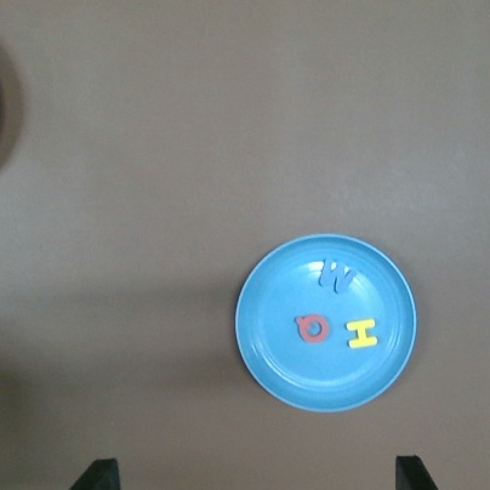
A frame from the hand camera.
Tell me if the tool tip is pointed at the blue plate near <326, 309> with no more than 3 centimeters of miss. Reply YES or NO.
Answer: NO.
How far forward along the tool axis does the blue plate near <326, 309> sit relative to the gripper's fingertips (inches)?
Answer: 14.5 inches.
